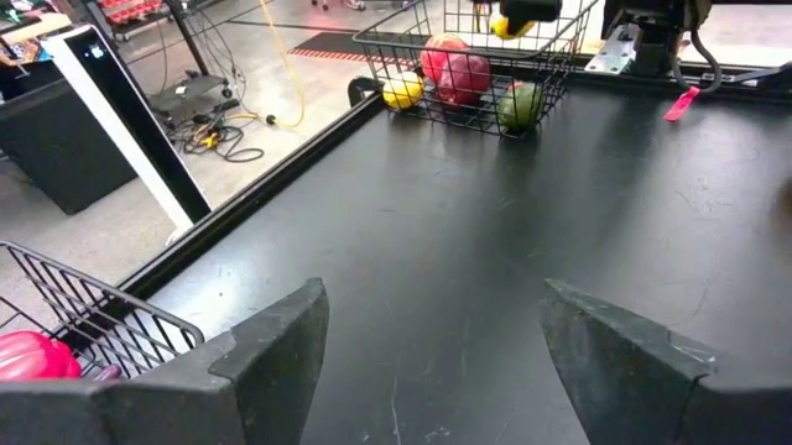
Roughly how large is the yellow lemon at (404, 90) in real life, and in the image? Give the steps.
Physical size ≈ 6.1 cm
Endpoints: (383, 90), (422, 90)
Apparent size = 422 - 383 = 39 px
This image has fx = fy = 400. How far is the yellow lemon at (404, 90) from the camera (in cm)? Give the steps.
Distance from the camera = focal length * physical size / apparent size = 400 * 6.1 / 39 = 62.6 cm
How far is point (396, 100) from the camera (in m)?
0.623
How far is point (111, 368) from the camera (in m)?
0.347
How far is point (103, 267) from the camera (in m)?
1.832
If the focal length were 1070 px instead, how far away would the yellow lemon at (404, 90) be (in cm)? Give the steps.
Distance from the camera = focal length * physical size / apparent size = 1070 * 6.1 / 39 = 167.4 cm
